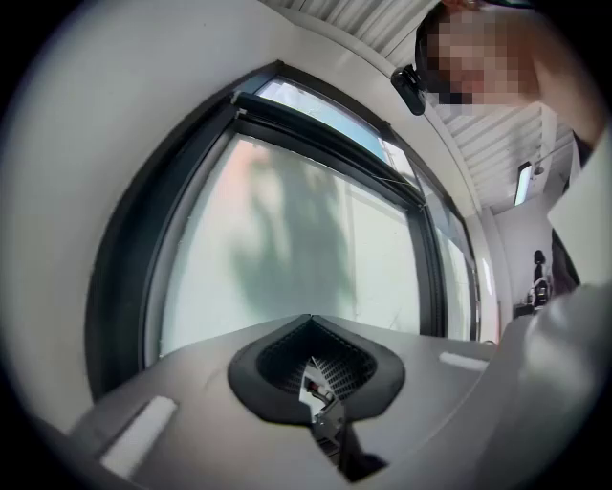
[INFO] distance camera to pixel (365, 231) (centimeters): 45
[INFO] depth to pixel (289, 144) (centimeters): 39
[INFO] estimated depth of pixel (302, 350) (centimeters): 9
